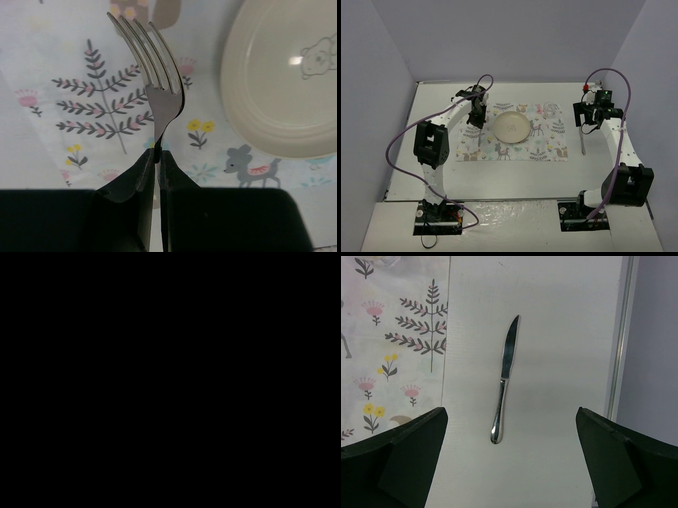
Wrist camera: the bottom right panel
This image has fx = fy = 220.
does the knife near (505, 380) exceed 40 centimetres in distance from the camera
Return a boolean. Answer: False
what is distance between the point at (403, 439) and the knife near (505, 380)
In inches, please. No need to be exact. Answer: Roughly 9 inches in a straight line.
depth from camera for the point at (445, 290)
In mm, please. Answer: Depth: 279 millimetres.
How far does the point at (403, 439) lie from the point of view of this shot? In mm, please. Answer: Roughly 92 millimetres.
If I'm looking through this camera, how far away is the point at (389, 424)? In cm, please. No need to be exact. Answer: Looks like 29 centimetres.
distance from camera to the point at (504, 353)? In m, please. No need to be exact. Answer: The point at (504, 353) sits about 0.30 metres away.
